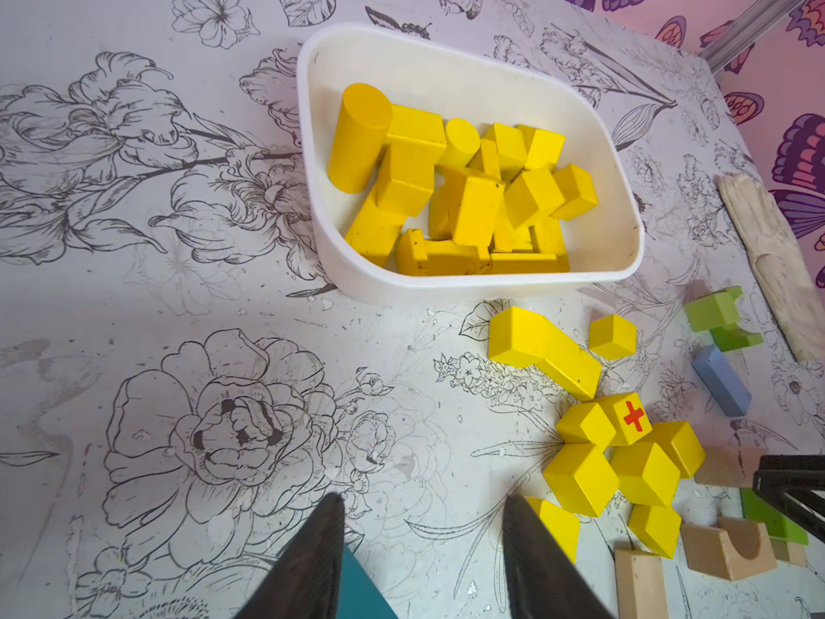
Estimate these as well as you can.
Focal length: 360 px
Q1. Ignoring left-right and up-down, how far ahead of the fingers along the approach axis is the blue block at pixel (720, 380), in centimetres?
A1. ~20.9 centimetres.

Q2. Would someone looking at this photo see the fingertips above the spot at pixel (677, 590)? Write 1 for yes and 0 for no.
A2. 1.

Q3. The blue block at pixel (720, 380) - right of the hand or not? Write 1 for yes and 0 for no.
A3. 1

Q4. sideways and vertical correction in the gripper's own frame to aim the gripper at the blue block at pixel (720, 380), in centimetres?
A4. 27.7 centimetres right, 11.6 centimetres down.

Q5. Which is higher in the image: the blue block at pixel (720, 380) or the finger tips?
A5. The blue block at pixel (720, 380).

